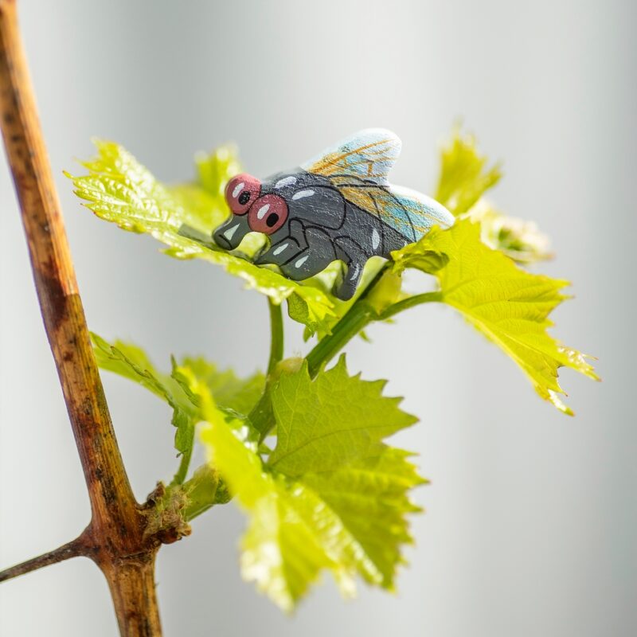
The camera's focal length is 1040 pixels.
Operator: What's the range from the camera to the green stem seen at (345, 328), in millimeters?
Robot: 134 mm
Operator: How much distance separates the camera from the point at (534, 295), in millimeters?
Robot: 128 mm
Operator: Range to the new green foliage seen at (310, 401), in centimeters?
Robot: 12.6 cm
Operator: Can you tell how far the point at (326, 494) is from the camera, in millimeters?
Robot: 120 mm
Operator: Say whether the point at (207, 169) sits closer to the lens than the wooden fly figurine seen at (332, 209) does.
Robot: no
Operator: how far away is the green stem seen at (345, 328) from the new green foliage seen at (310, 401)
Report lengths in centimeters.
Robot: 1.3 cm
